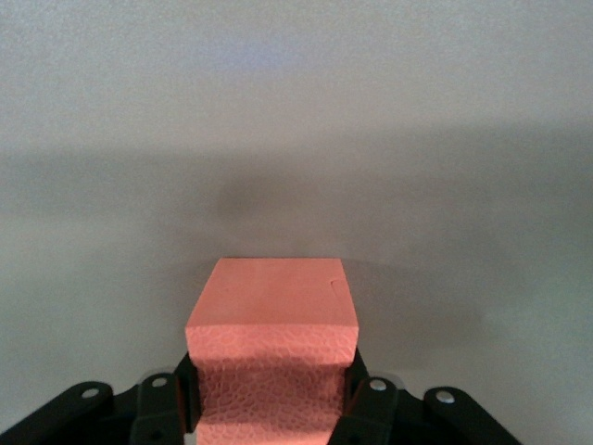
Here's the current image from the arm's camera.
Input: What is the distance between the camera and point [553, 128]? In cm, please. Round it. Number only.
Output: 15
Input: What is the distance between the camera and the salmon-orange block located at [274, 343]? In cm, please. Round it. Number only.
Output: 12
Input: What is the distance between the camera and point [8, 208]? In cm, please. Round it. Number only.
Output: 17
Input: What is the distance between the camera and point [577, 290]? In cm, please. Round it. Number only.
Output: 19
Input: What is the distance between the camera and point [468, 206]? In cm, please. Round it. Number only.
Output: 17
